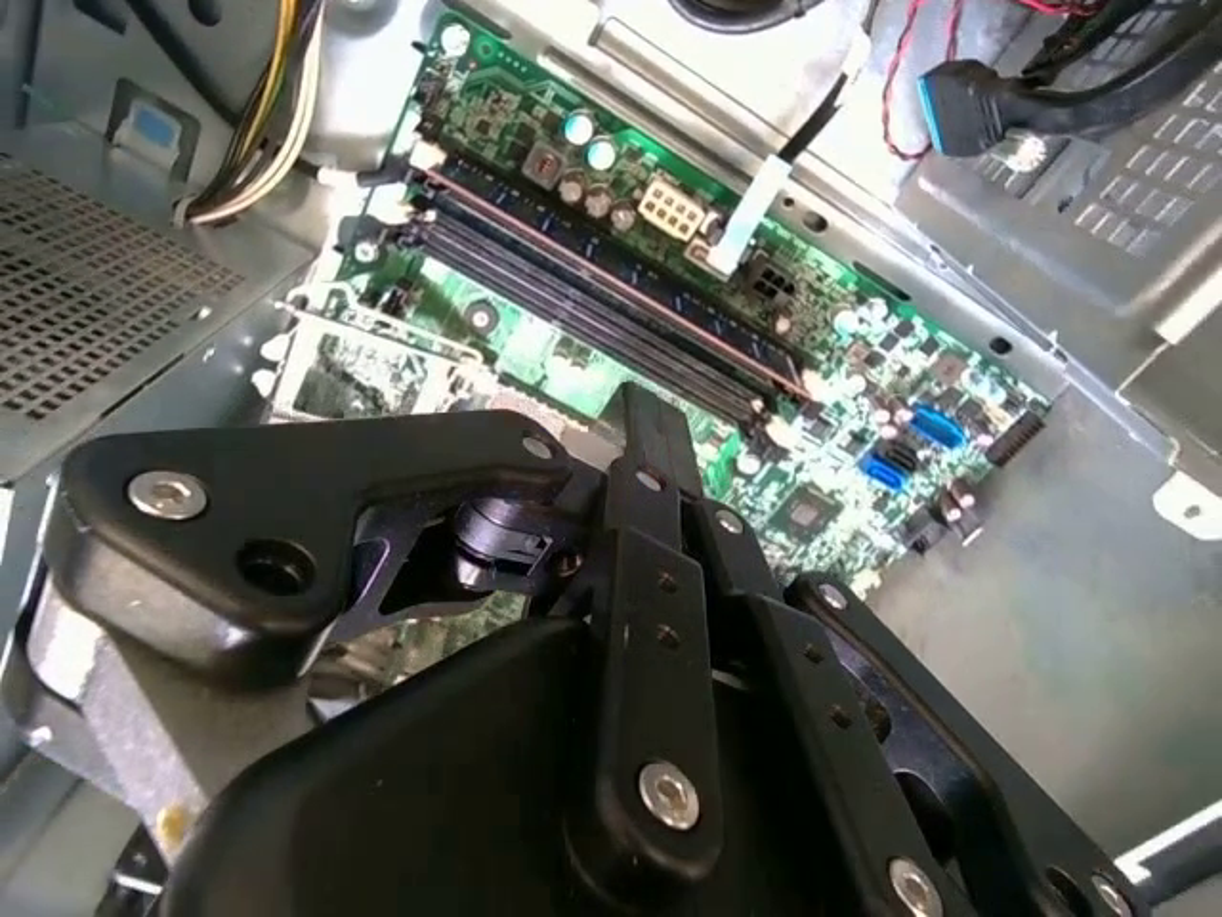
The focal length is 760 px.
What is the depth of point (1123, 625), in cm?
21.7
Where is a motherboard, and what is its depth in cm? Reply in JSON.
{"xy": [541, 277], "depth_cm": 25.1}
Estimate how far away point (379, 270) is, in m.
0.257
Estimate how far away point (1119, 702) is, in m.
0.208
